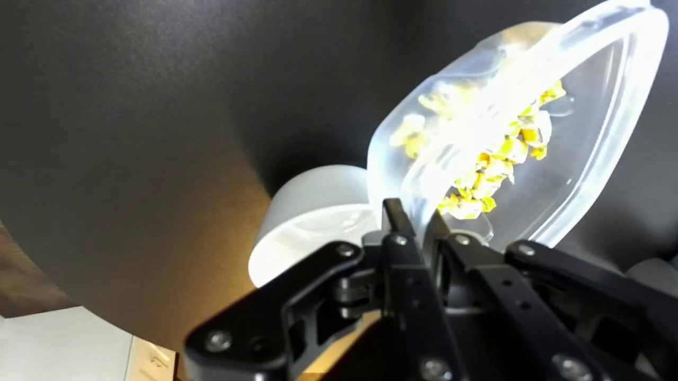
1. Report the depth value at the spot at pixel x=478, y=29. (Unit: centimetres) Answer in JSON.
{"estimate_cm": 28.7}
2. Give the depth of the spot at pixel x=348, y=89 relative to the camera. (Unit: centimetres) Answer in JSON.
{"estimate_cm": 30.4}
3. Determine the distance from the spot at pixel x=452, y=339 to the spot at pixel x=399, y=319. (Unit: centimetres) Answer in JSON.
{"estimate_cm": 1.2}
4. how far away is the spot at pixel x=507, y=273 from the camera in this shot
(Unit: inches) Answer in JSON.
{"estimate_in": 4.0}
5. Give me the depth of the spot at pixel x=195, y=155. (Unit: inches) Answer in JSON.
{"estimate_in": 12.8}
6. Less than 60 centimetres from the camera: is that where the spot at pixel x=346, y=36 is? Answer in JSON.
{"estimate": true}
